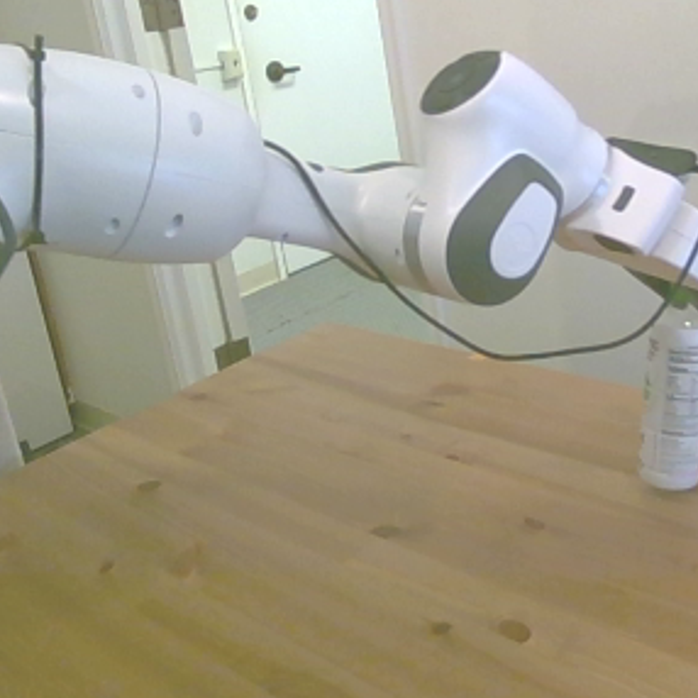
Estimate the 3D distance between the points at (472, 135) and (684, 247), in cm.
18.4
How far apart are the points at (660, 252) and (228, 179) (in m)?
0.334
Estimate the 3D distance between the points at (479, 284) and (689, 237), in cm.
16.9
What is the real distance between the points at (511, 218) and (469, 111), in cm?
7.9
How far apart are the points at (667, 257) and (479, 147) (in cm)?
16.7
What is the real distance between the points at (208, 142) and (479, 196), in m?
0.201
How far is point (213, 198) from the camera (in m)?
0.524
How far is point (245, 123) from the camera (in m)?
0.548
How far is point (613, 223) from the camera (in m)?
0.717
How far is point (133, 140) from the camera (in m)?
0.489
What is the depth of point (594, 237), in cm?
73.0
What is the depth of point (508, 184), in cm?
65.7
